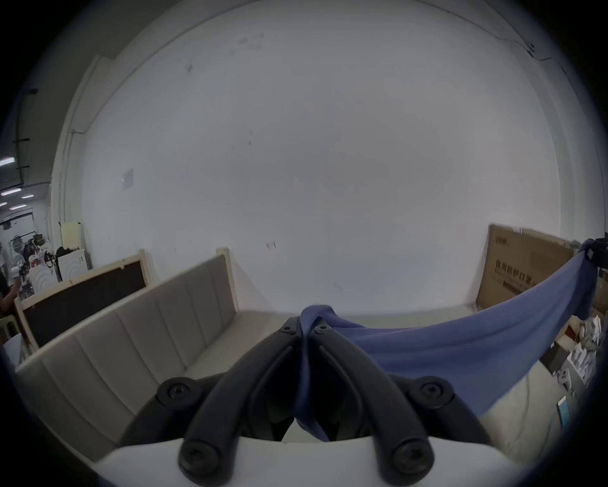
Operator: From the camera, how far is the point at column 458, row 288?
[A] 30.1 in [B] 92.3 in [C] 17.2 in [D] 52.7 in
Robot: A
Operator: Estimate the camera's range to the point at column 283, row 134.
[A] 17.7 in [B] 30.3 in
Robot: B
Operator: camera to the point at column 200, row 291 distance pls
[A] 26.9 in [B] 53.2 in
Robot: A
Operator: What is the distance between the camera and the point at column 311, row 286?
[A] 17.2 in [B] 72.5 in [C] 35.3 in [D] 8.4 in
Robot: C
